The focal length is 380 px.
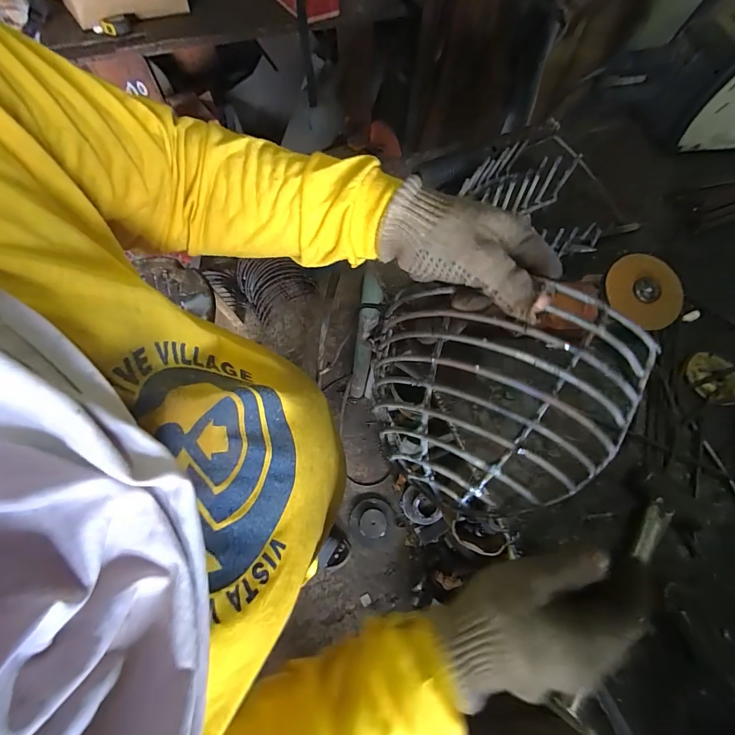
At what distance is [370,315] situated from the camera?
85.6 centimetres

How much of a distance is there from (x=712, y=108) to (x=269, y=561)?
0.859 meters

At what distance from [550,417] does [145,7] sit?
1.291m

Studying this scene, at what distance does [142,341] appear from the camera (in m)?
0.202

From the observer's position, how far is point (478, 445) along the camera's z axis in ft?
1.470

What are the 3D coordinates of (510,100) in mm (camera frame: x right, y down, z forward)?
(454, -846, 1195)

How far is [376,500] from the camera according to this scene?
1.218 metres

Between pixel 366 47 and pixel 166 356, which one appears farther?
pixel 366 47

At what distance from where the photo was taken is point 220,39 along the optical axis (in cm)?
97.4

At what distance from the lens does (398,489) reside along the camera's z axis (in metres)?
1.247

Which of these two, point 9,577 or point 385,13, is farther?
point 385,13

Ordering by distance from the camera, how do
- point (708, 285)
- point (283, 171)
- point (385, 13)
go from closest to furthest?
point (283, 171) < point (708, 285) < point (385, 13)

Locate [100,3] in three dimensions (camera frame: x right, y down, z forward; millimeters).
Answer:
(-627, -855, 886)

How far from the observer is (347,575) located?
116.7 centimetres

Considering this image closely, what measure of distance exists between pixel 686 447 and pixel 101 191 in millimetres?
617

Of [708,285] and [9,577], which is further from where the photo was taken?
[708,285]

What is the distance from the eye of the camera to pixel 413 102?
3.859 feet

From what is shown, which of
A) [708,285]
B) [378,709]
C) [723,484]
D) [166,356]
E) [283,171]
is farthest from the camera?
[708,285]

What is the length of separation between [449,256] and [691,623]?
14.66 inches

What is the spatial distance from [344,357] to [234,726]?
4.060ft

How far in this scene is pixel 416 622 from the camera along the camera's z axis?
27.8 centimetres

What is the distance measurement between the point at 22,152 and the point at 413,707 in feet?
1.211

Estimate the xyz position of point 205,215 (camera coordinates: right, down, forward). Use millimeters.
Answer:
(-127, -119, 295)
